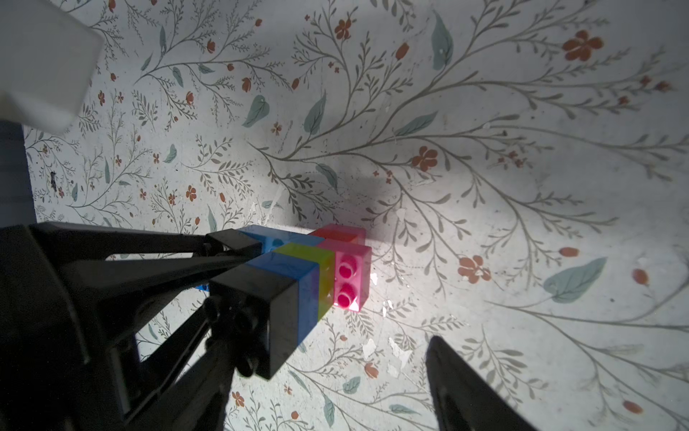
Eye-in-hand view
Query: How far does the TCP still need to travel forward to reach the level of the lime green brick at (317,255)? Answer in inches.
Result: 1.7 in
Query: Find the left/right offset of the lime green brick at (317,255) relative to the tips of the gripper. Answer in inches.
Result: 0.4 in to the left
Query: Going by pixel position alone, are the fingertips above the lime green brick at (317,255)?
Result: no
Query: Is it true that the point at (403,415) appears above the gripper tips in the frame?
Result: no
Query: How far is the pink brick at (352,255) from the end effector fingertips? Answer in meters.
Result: 0.048 m
